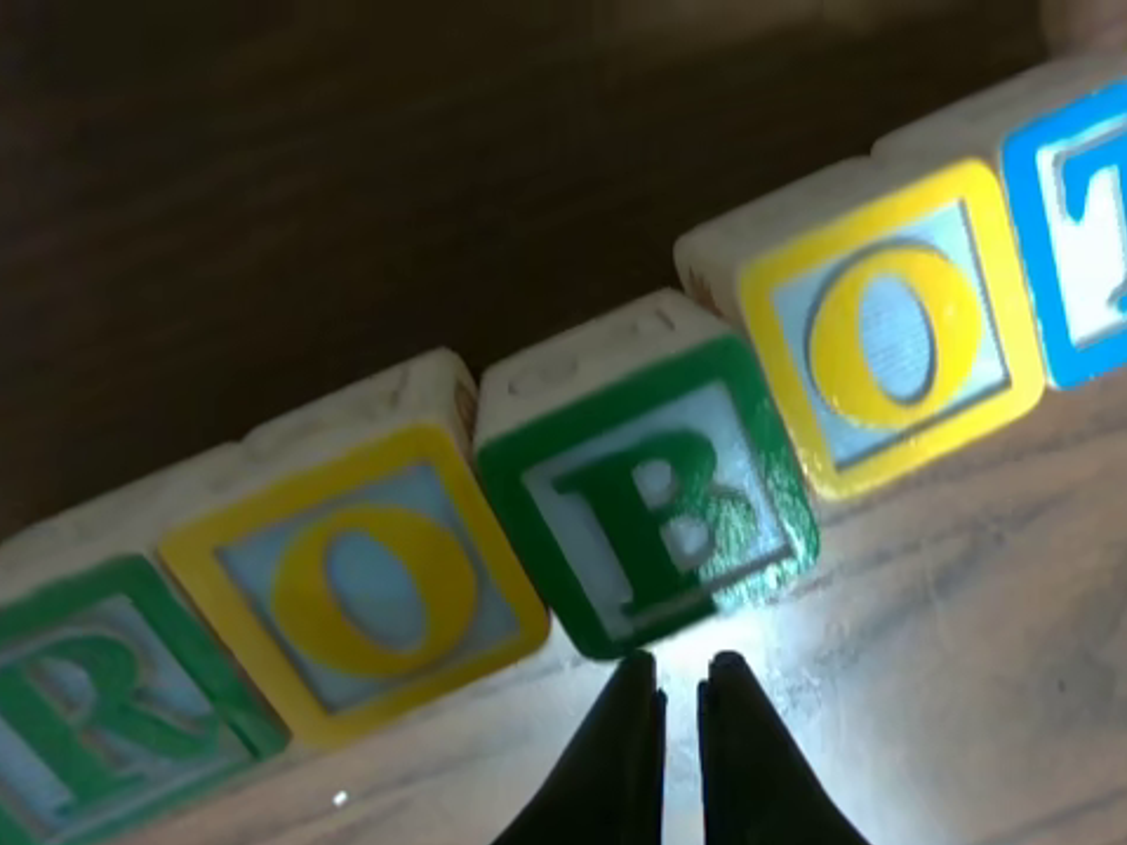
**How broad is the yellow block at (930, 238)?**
about 0.029 m

